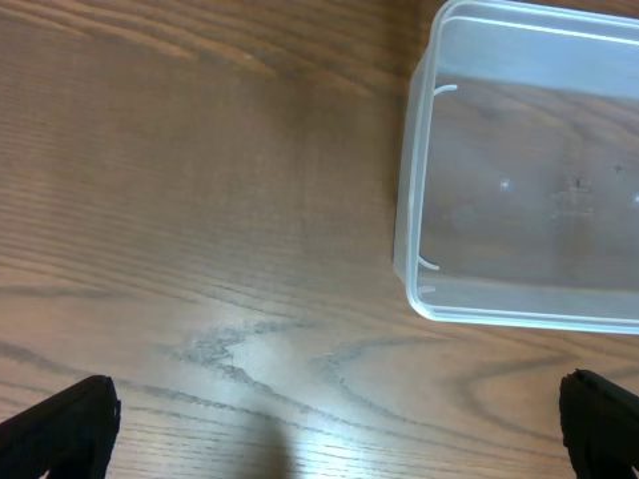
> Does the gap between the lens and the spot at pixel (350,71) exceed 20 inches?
No
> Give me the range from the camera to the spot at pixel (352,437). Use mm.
Depth: 347 millimetres.
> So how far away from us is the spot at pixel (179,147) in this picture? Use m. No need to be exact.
Maybe 0.33 metres.
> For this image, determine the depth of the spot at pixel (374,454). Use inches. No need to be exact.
The spot at pixel (374,454) sits about 14 inches away.
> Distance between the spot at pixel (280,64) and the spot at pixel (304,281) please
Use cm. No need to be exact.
Approximately 17 centimetres.
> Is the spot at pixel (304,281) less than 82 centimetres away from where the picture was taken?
Yes
